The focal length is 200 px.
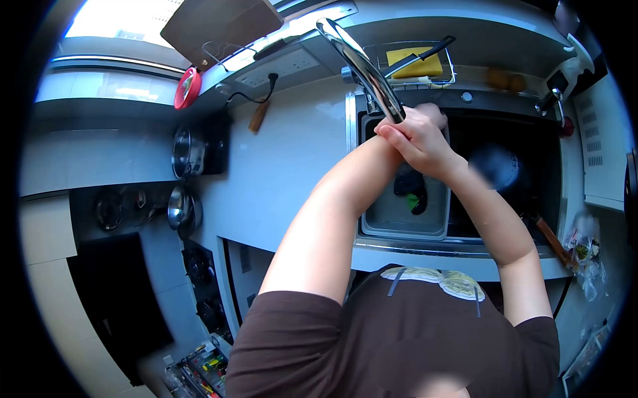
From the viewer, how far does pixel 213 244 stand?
0.935 metres

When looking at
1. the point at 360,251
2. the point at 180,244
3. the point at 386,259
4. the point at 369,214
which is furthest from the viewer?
the point at 180,244

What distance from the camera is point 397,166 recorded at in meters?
0.289

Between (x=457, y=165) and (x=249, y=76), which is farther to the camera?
(x=249, y=76)

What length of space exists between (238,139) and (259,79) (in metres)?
0.311

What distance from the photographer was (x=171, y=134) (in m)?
0.763

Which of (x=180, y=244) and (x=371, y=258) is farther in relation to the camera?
(x=180, y=244)

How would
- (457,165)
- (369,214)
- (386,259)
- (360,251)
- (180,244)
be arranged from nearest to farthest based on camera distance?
1. (457,165)
2. (386,259)
3. (360,251)
4. (369,214)
5. (180,244)

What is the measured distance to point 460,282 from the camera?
0.736 feet

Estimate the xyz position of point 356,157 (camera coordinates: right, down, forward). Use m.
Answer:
(0.036, -0.057, 0.262)

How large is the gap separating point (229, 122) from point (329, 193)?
766mm

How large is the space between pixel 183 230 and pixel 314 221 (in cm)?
107.9

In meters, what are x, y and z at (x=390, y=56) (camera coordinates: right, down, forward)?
(0.126, -0.298, 0.330)

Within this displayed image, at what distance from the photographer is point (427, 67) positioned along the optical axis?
30.3cm

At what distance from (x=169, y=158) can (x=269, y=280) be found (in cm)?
99.6

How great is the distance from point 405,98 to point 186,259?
147.4 centimetres

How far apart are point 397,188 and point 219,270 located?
0.967m

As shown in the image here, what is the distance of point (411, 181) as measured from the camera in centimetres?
57.8

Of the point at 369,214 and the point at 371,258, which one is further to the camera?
the point at 369,214

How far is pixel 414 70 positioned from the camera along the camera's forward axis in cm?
31.7

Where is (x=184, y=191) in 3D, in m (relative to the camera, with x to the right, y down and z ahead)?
(-0.738, -0.046, 0.850)

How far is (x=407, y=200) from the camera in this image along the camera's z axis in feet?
1.962

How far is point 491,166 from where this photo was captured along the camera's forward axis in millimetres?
529
